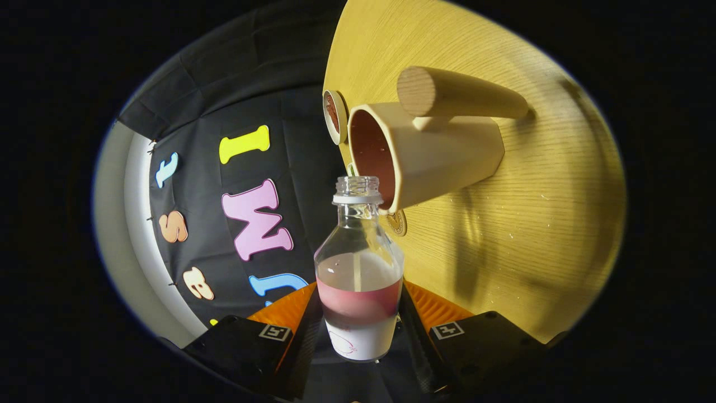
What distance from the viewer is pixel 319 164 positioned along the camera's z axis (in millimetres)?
798

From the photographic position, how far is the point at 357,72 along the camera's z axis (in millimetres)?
332

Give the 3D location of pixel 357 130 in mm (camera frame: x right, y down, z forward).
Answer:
(-5, -85, 159)

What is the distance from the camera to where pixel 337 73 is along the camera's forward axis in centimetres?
44.3

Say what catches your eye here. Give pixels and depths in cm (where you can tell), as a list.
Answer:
- table (531,224)
- small lidlike round (334,116)
- small round disc (396,223): 43.7 cm

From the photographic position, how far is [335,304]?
0.103 meters

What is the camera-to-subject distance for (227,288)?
666 mm

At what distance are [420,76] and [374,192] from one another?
8.0cm

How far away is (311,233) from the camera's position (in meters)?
0.767

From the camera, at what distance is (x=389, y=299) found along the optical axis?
0.106 m

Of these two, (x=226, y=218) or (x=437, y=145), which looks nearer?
(x=437, y=145)

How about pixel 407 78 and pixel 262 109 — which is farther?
pixel 262 109

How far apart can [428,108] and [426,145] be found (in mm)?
49

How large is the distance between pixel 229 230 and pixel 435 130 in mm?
918

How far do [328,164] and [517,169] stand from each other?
0.767 m

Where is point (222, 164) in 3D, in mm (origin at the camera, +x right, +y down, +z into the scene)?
(-720, -258, 709)

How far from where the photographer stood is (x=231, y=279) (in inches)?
26.64

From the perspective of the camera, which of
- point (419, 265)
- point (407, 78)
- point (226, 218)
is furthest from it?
point (226, 218)
